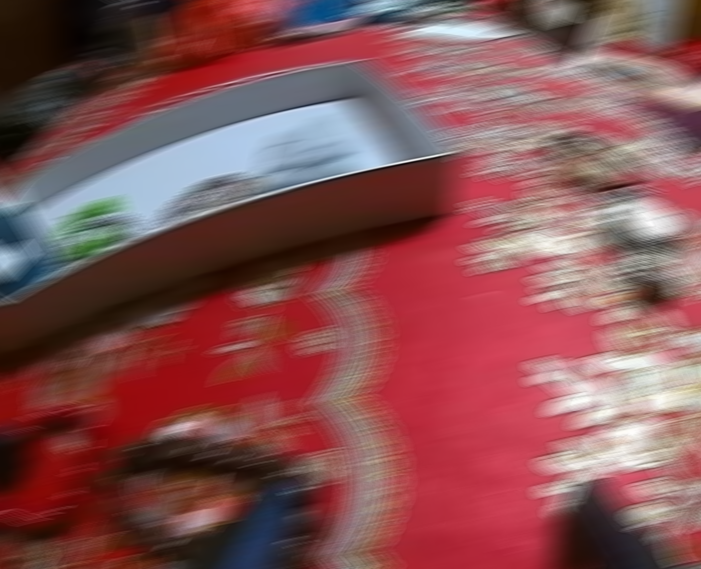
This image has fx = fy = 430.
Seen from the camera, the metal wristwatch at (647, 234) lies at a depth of 0.17 m.
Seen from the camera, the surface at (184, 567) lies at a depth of 0.07 m.
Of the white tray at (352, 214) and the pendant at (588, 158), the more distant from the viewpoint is the pendant.
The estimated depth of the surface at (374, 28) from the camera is 0.65 m.
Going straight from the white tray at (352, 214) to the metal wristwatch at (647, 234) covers 0.14 m.
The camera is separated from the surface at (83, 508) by 0.12 m.
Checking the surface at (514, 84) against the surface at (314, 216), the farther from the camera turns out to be the surface at (514, 84).
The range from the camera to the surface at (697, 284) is 0.16 m.
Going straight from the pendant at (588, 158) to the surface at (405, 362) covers 0.19 m.
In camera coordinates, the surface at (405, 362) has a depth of 0.15 m.
